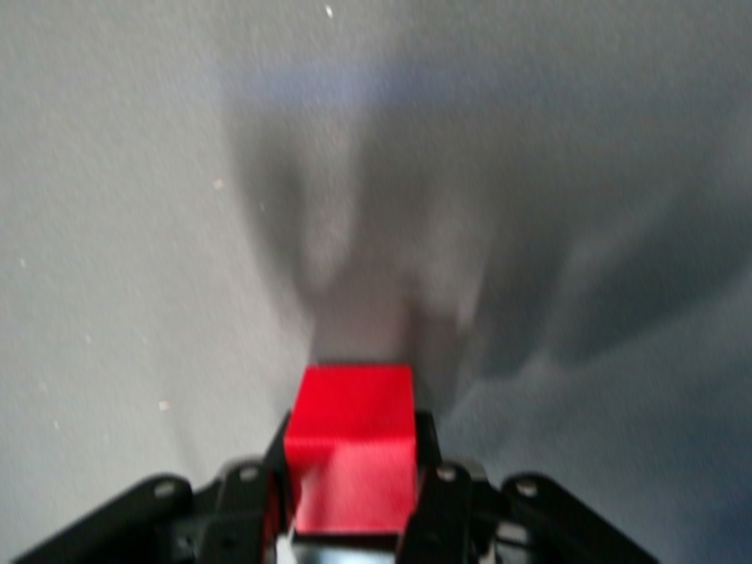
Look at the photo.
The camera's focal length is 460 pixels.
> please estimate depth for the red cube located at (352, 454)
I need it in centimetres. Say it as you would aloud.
Twelve centimetres
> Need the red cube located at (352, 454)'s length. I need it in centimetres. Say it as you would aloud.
Five centimetres
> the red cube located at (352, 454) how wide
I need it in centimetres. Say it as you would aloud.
Three centimetres
